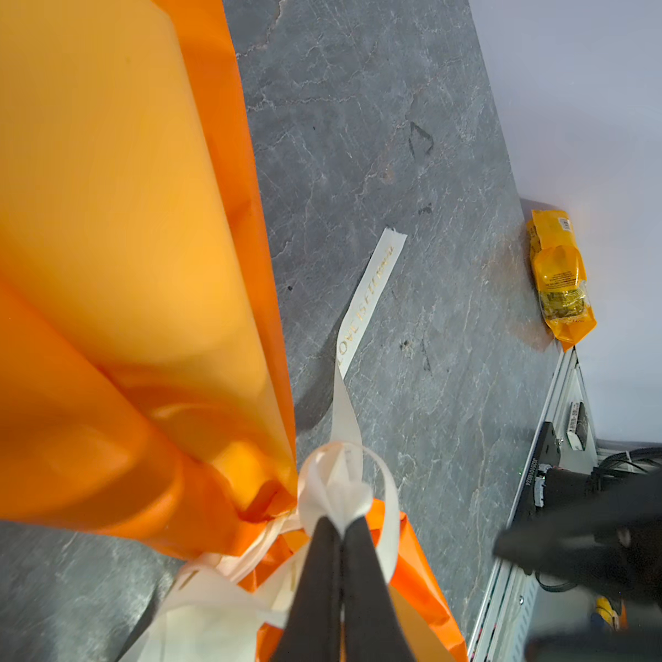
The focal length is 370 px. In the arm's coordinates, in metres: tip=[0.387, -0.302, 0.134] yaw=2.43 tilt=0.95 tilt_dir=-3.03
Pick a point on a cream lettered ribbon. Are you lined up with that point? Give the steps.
Cream lettered ribbon: at (365, 299)
Spot straight below the gripper: (160, 472)
Error right in the picture ≈ 0.144 m
Error up in the picture ≈ 0.102 m
Picture right, in the arm's axes = (cos(yaw), sin(yaw)) = (cos(2.43), sin(2.43)) = (-0.757, 0.653)
Picture up, in the arm's axes = (-sin(yaw), cos(yaw)) = (-0.653, -0.757)
Move = error right × picture right + error up × picture up = 0.144 × (-0.757, 0.653) + 0.102 × (-0.653, -0.757) = (-0.176, 0.017) m
Target = tip + move = (0.387, -0.302) + (-0.176, 0.017) = (0.211, -0.285) m
Length of the move = √((-0.176)² + 0.017²) = 0.177 m
Lined up (within 0.02 m)? 0.177 ≥ 0.02, so no
